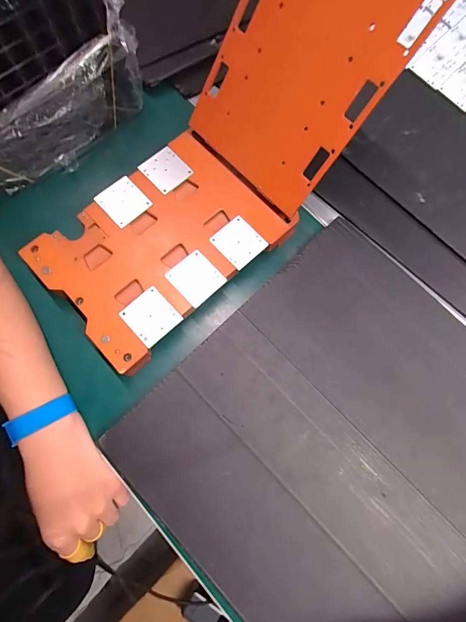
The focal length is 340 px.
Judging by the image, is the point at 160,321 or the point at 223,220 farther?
the point at 223,220

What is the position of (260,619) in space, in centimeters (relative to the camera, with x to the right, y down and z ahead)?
(2.4, 27.4, 30.4)

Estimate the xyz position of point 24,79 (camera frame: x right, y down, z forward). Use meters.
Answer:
(-0.197, -0.218, 0.318)

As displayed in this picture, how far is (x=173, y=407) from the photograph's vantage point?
0.342 m

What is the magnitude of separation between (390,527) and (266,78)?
44.6 centimetres

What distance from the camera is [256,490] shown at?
1.076 ft

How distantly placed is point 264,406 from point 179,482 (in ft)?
0.358

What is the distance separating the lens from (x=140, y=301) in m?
0.338

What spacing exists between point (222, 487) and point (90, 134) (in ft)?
1.313

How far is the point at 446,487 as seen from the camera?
1.099 ft

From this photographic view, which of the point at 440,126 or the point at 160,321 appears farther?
the point at 440,126

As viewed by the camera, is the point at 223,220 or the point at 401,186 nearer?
the point at 223,220

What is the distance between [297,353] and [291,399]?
4.8 cm

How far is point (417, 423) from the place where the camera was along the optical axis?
0.349 meters

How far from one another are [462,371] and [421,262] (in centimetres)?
12.8

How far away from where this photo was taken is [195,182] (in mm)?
378

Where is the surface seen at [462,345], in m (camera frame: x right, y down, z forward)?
(0.249, 0.038, 0.368)

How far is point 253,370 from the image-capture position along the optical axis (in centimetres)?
35.5

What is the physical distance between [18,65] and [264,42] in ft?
0.746

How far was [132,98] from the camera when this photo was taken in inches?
16.26

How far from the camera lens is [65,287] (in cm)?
34.0
